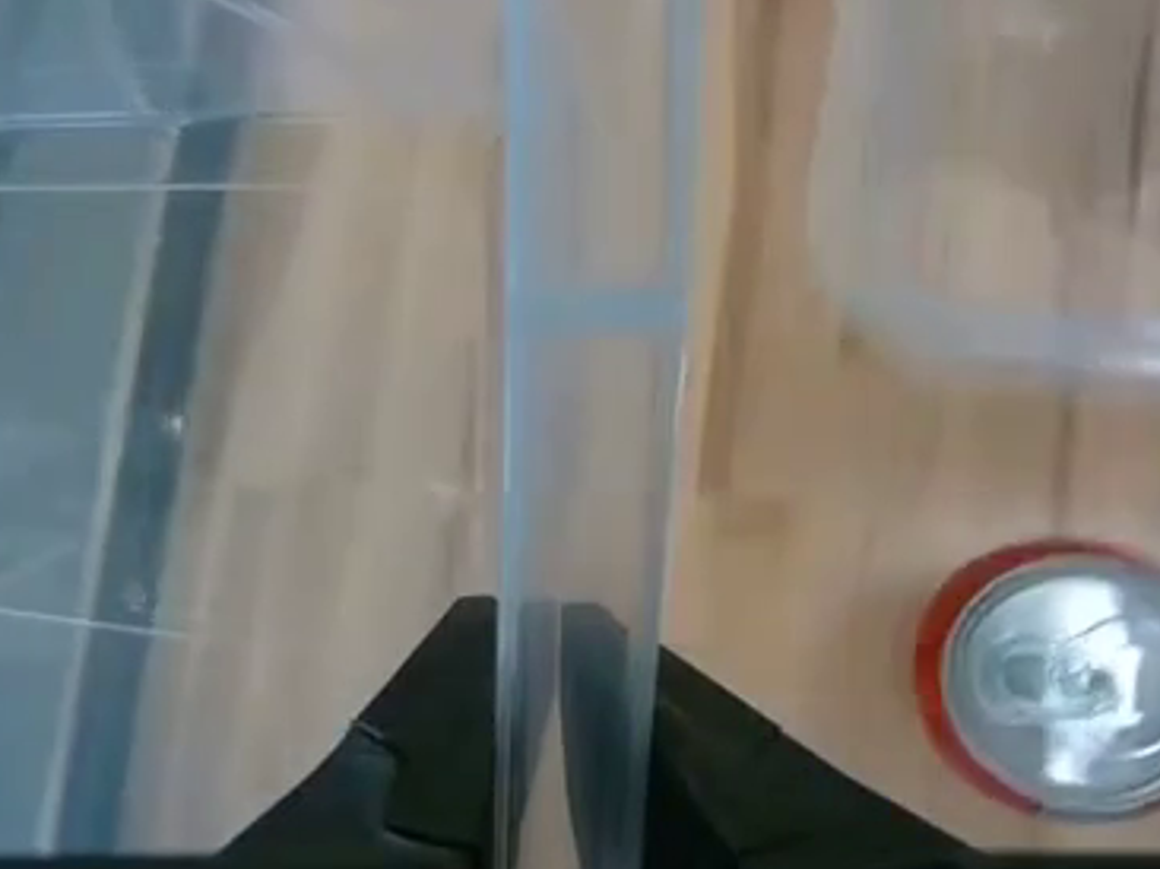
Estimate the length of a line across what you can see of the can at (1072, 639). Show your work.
Real size ~ 5.9 cm
Edges: (1072, 540), (1072, 816)
Apparent size = 816 - 540 = 276 px
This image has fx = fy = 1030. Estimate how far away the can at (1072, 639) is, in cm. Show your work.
Depth = focal length * real size / apparent size = 1030 * 5.9 / 276 = 22.0 cm
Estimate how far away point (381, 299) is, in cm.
43.6
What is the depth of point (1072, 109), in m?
0.346
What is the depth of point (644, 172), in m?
0.404
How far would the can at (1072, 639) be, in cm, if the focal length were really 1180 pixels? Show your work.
Depth = focal length * real size / apparent size = 1180 * 5.9 / 276 = 25.2 cm
